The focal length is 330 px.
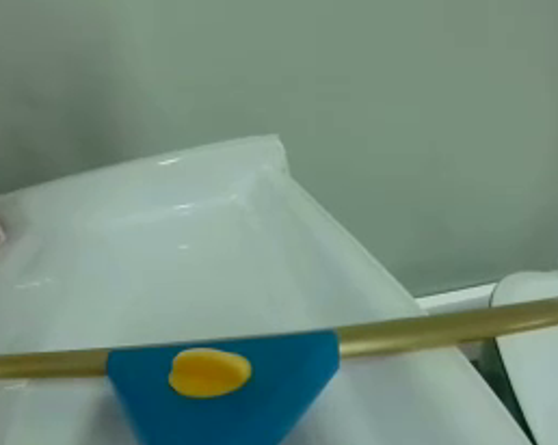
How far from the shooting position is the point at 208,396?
0.298 feet

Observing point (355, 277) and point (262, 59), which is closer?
point (355, 277)

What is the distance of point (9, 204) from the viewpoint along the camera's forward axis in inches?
11.42

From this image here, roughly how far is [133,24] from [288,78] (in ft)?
0.684

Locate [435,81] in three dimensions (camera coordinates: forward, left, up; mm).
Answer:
(484, -234, 215)

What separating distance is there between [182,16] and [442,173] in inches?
17.56

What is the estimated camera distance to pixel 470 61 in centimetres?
48.2

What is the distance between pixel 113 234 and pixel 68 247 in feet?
0.159

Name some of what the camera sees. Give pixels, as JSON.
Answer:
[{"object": "blade", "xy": [450, 327]}]

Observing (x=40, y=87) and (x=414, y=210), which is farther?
(x=414, y=210)

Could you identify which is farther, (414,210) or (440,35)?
(414,210)

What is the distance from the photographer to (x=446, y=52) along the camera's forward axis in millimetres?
471

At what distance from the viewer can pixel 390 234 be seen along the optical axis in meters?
0.570

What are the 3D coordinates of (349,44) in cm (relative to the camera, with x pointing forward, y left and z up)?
(44.2, -9.8, 24.1)

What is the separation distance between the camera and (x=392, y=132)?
1.648 feet

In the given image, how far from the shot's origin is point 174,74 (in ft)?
1.342

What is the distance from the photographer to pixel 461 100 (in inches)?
19.83

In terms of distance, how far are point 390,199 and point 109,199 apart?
0.421m
